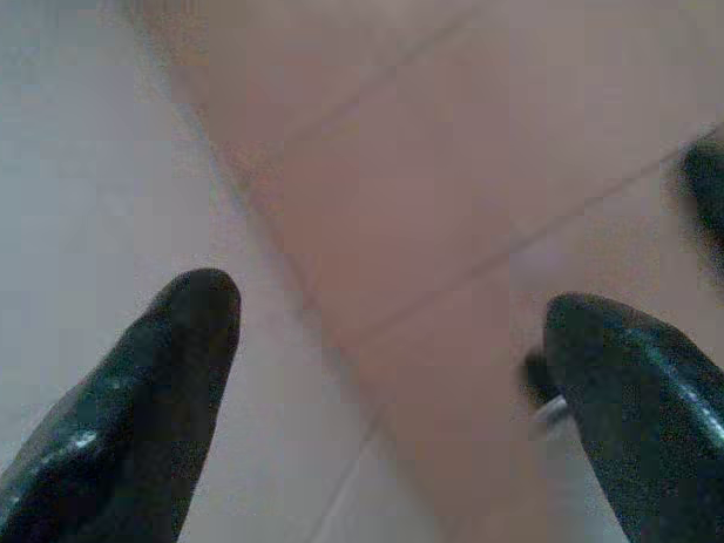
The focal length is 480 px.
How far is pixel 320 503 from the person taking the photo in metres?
0.50

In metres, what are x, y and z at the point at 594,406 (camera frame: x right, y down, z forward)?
(0.040, 0.023, 0.082)

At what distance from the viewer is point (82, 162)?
1.412 feet

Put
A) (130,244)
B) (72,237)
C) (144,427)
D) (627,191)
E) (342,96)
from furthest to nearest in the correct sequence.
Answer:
1. (342,96)
2. (627,191)
3. (130,244)
4. (72,237)
5. (144,427)

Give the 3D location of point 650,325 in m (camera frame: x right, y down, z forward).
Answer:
(0.045, 0.008, 0.074)

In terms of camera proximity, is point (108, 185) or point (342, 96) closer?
point (108, 185)

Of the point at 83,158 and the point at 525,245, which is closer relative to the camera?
the point at 83,158

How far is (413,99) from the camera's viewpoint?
2.079ft

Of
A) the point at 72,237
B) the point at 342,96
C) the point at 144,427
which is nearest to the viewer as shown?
the point at 144,427

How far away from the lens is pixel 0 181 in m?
0.34

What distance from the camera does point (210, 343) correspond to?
84 millimetres

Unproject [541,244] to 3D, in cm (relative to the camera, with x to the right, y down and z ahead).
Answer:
(23.1, -3.5, 61.2)

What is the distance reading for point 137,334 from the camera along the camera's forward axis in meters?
0.07

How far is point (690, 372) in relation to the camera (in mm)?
64

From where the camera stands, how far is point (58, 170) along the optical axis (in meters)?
0.40

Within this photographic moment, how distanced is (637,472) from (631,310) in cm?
2.6

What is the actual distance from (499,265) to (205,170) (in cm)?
42.7

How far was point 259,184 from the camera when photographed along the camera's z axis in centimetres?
69.8

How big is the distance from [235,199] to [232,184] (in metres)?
0.03

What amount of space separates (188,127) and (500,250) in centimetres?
49.0

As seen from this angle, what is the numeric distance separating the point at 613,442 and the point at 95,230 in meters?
0.42

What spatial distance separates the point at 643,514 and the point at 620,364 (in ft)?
0.07

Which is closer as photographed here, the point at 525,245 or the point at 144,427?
the point at 144,427
